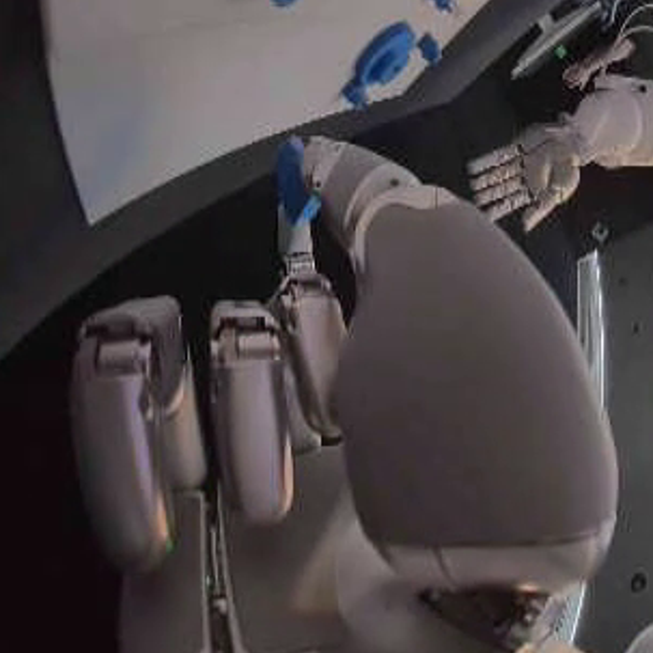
Looking at this photo, what's the depth of the blue gear located at (x=384, y=57)?
About 19.8 cm

Depth ordering question: pixel (x=550, y=46) in front of pixel (x=214, y=143) relative to the camera?
No

If you stretched a string from the blue gear located at (x=384, y=57) straight to pixel (x=550, y=46), how long would it be?
About 163.7 cm

Is pixel (x=317, y=65) nearer than 10 cm to the camera or not?
No

Which is further off, pixel (x=309, y=11) or pixel (x=190, y=31)?
Pixel (x=309, y=11)

If I drew a straight line from pixel (x=214, y=143) to pixel (x=317, y=65), how long would it be?
About 8.7 cm

distance from camera to pixel (x=184, y=35)?
About 8.7 cm

